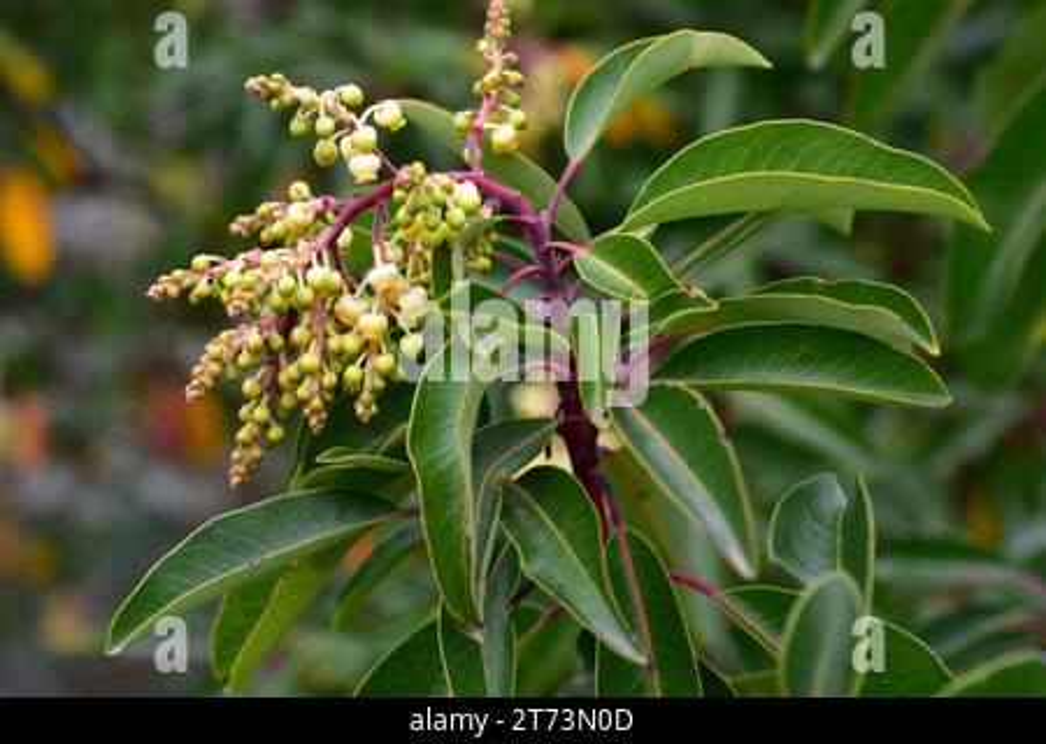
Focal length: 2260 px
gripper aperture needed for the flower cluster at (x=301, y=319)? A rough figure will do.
about 7 centimetres
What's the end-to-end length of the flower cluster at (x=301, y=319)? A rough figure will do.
about 10 centimetres
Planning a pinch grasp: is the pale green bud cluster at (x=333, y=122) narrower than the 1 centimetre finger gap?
no
